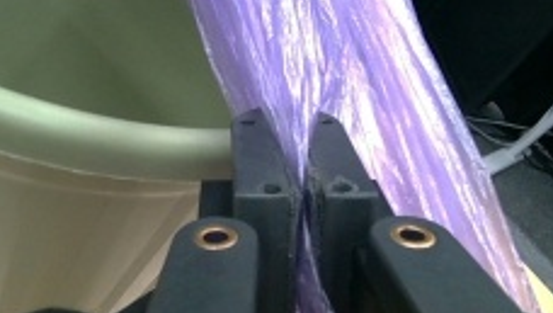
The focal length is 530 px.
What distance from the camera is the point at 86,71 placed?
0.310 metres

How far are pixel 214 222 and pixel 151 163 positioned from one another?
0.074ft

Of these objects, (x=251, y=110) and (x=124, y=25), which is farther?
(x=124, y=25)

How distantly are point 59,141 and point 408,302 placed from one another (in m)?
0.071

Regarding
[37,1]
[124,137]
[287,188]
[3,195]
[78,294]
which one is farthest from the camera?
[37,1]

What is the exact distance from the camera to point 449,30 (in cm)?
196.7

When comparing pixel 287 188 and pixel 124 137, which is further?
pixel 124 137

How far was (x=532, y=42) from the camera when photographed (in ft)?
5.243

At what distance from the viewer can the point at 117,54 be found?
12.16 inches

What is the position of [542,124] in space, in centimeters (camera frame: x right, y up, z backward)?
(88.7, 11.0, -183.3)

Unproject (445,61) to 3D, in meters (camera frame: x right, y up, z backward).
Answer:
(0.615, 0.350, -1.962)

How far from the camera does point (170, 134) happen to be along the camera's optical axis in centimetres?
9.1

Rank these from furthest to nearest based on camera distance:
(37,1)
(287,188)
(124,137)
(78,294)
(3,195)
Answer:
1. (37,1)
2. (78,294)
3. (3,195)
4. (124,137)
5. (287,188)

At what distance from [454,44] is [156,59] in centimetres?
180.5

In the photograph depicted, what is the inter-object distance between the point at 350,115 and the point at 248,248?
2.44 inches

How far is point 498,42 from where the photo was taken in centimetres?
172.8

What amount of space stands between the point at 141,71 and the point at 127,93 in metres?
0.018

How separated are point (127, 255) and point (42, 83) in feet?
0.594

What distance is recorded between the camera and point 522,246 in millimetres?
1679

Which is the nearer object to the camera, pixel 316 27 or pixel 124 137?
pixel 124 137

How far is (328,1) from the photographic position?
5.22 inches

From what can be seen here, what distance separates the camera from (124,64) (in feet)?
1.024

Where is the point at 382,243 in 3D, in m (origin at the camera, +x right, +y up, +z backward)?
(0.013, -0.011, -0.069)
